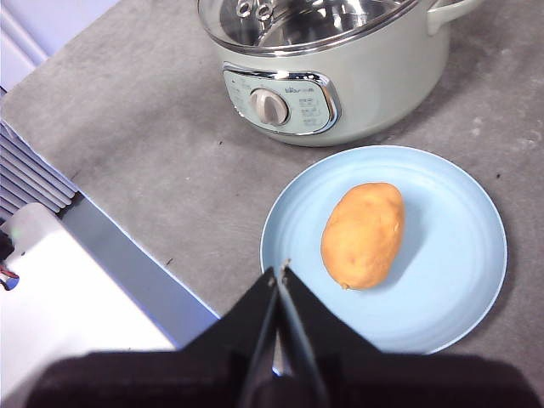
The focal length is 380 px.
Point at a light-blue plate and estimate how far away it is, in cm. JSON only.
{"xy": [460, 280], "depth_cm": 30.9}
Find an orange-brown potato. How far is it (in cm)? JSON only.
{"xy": [364, 235], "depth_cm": 29.3}
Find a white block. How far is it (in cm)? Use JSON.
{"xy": [51, 289], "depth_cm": 43.2}
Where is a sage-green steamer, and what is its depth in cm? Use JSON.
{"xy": [375, 94], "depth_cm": 34.8}
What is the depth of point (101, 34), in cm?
72.3
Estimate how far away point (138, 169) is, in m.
0.494
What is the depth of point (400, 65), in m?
0.335
